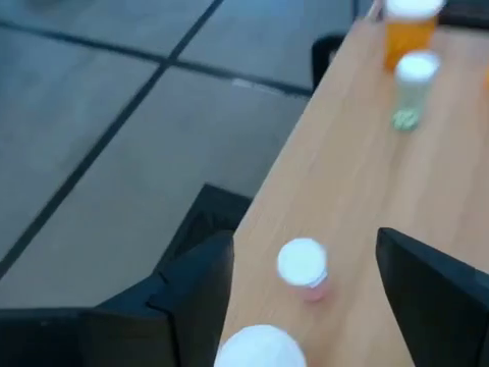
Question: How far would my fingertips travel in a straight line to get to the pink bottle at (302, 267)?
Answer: Around 7.5cm to the pink bottle at (302, 267).

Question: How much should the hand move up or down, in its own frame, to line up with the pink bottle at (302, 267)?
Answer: Shift 4.7cm down.

